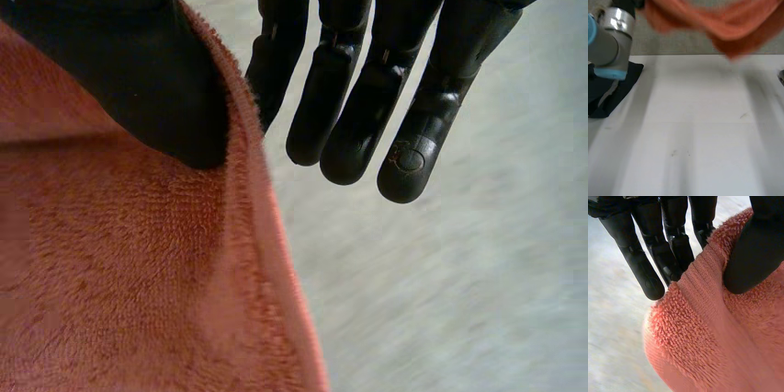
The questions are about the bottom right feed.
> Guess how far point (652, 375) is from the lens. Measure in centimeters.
49.4 centimeters
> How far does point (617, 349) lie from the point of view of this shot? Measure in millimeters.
564 millimeters
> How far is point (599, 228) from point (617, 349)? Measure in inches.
26.5 inches
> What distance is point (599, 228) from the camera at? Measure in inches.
35.0 inches
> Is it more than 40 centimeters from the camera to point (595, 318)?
yes
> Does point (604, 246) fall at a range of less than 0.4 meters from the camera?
no
